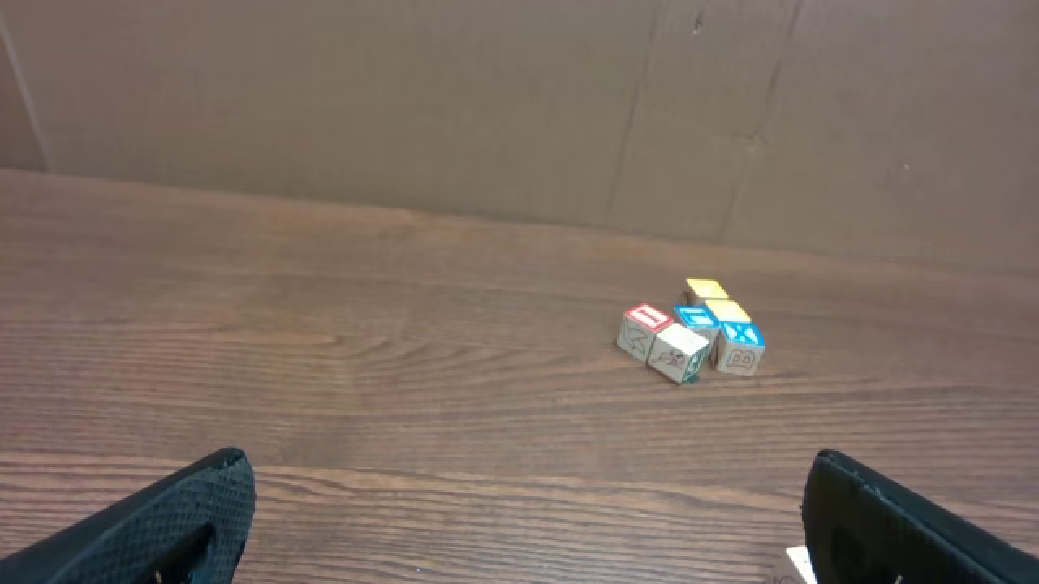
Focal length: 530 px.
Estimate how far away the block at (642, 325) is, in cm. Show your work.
Actual size ~ 4.1 cm
Edge pixels: (625, 351), (655, 308)
Apparent size = sqrt((655 - 625)**2 + (351 - 308)**2) = 52 px
Distance from the camera = focal length * actual size / apparent size = 530 * 4.1 / 52 = 41.8 cm
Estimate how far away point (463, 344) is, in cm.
40.0
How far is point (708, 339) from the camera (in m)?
0.413
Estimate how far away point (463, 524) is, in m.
0.270
